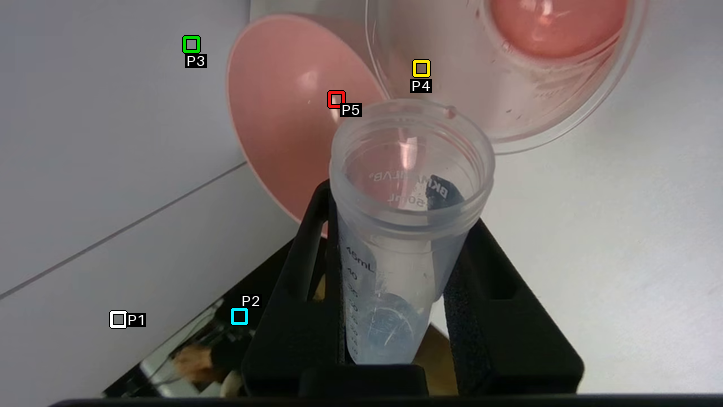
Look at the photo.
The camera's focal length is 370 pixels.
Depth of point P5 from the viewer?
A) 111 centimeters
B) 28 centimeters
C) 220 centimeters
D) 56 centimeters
B
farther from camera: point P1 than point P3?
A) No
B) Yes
B
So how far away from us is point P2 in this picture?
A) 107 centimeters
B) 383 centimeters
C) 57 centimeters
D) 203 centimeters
A
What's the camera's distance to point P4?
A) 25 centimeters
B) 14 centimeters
A
